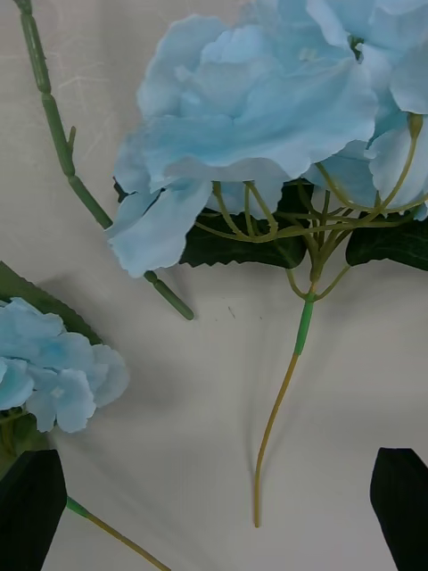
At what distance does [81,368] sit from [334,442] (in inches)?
5.96

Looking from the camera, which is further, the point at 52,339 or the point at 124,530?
the point at 124,530

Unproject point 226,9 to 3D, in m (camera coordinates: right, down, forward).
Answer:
(0.008, -0.126, 0.158)

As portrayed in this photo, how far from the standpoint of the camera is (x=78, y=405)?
166 millimetres

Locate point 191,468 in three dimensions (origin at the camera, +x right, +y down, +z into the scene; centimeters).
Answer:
(-1.2, 12.0, 23.0)

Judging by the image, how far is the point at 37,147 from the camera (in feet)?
0.62

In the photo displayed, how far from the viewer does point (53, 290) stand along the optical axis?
0.694 feet

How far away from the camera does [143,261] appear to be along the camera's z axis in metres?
0.12

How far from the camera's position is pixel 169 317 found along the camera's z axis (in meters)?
0.20

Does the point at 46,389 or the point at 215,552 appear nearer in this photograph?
the point at 46,389

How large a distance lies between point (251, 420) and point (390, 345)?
9.1cm

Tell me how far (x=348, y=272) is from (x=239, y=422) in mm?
111

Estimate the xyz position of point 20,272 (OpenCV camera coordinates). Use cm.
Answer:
(-11.5, -0.9, 21.2)

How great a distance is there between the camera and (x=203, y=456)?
226mm

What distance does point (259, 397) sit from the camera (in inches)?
8.18

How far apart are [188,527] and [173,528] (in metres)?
0.01

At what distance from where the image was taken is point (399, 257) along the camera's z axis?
128 mm

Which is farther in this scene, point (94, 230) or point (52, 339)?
point (94, 230)

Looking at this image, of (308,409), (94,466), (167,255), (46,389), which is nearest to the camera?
(167,255)

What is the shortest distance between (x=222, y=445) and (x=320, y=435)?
61 millimetres

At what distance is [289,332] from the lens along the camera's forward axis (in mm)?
194

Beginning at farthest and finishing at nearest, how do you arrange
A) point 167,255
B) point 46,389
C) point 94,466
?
point 94,466
point 46,389
point 167,255

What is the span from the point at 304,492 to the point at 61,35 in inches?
11.53
